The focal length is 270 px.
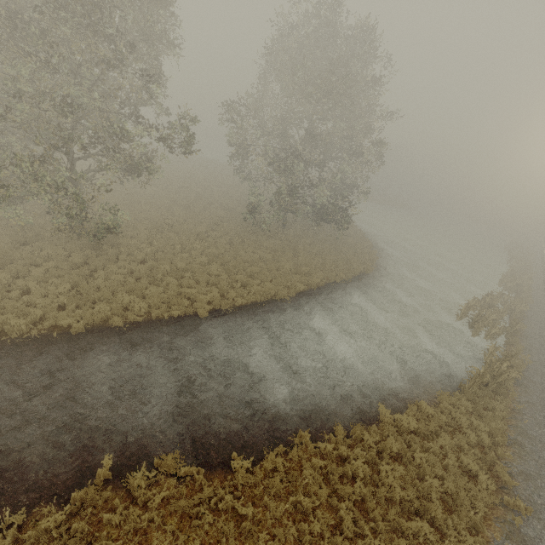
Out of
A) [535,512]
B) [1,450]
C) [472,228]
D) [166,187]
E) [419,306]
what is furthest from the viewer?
[472,228]

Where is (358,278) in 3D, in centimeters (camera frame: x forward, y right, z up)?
(2284, 717, -46)

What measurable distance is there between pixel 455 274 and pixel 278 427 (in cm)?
2924

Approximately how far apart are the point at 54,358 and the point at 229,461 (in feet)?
24.4

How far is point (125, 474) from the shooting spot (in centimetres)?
760

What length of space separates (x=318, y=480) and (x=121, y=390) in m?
7.26

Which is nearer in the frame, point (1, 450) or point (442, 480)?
point (1, 450)

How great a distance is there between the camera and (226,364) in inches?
468

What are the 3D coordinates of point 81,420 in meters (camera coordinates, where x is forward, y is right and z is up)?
(8.56, -6.01, -4.64)

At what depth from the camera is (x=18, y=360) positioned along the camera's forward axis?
9.71 metres

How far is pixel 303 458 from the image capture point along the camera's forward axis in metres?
9.01

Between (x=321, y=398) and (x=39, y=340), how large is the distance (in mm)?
11470

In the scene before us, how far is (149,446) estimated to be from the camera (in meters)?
8.36

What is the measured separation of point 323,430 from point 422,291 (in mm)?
18381

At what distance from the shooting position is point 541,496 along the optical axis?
9.40m

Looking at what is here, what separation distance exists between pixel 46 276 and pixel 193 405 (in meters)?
10.1

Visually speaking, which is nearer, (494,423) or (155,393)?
(155,393)

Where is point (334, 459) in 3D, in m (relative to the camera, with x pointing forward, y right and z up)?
(9.33, 2.11, -6.40)

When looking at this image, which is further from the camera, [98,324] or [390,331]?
[390,331]

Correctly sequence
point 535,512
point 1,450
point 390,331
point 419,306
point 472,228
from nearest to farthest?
point 1,450 < point 535,512 < point 390,331 < point 419,306 < point 472,228

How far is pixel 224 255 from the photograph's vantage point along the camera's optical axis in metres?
19.0

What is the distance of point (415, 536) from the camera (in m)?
7.88
